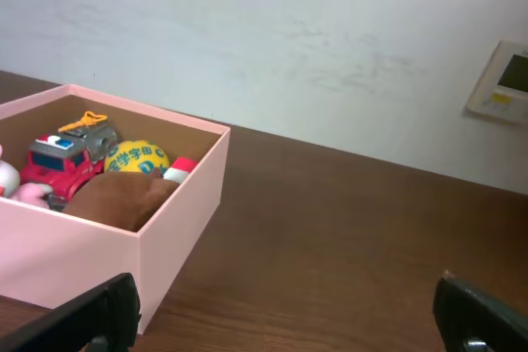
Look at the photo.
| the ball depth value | 12.8in. |
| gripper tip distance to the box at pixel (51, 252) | 7.5in. |
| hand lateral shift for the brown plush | Left 5.4in. |
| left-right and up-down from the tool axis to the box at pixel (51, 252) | Left 6.1in; down 2.3in. |
